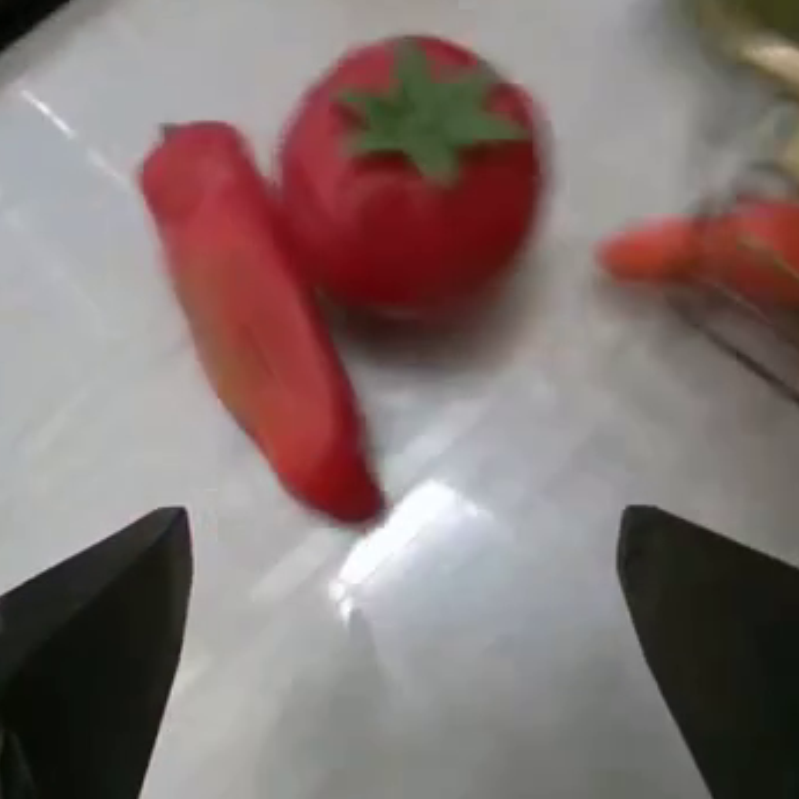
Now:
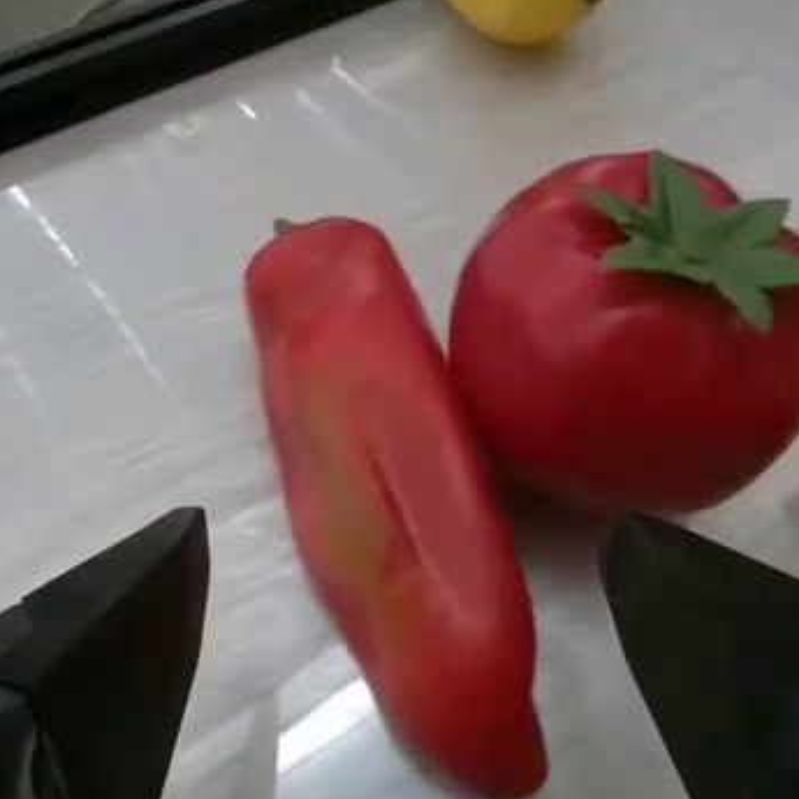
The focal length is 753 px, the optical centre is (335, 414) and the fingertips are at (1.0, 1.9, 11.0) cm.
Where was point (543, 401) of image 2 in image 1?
[335, 252]
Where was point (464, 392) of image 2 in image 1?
[297, 250]
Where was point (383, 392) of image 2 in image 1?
[240, 260]
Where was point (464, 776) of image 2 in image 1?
[330, 514]
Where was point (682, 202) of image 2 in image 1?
[416, 83]
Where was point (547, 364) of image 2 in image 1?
[334, 225]
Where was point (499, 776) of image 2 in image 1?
[350, 510]
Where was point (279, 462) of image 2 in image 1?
[187, 320]
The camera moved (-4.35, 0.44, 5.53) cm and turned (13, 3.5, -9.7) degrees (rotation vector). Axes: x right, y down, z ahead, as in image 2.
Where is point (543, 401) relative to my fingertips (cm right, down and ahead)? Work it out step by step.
In image 1: (335, 252)
Lens distortion: small
Corrected for the turn = (335, 252) rotated by (-13, -3.5, 9.7) degrees = (302, 423)
Disparity in x = 302 - 543 = -241 px
Pixels from centre = 302 - 335 = -33 px
Depth = (focal length × move right - pixels from centre × move ahead) / disparity = (753 × (-4.35) - (-33) × 5.53) / (-241) = (-3275.55 - (-182.49)) / (-241) = -3093.06 / (-241) = 12.8 cm
Right of the camera = (x - centre x) × depth / focal length = (543 - 335) × 12.8 / 753 = 3.5 cm
Down from the camera = (y - centre y) × depth / focal length = (401 - 414) × 12.8 / 753 = -0.2 cm
From the fingertips = (right, down, depth) - fingertips = (3.5, -0.2, 12.8) - (1.0, 1.9, 11.0) = (2.5, -2.1, 1.8) cm
Would closing now pinch that exact spot? no
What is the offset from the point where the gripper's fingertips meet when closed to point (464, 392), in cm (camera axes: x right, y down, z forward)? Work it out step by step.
In image 1: (297, 250)
Lens distortion: small
Corrected for the turn = (297, 250) rotated by (-13, -3.5, 9.7) degrees = (266, 415)
Disparity in x = 266 - 464 = -198 px
Pixels from centre = 266 - 335 = -69 px
Depth = (focal length × move right - pixels from centre × move ahead) / disparity = (753 × (-4.35) - (-69) × 5.53) / (-198) = (-3275.55 - (-381.57)) / (-198) = -2893.98 / (-198) = 14.6 cm
Right of the camera = (x - centre x) × depth / focal length = (464 - 335) × 14.6 / 753 = 2.5 cm
Down from the camera = (y - centre y) × depth / focal length = (392 - 414) × 14.6 / 753 = -0.4 cm
From the fingertips = (right, down, depth) - fingertips = (2.5, -0.4, 14.6) - (1.0, 1.9, 11.0) = (1.5, -2.3, 3.6) cm
Would closing now pinch that exact spot? no
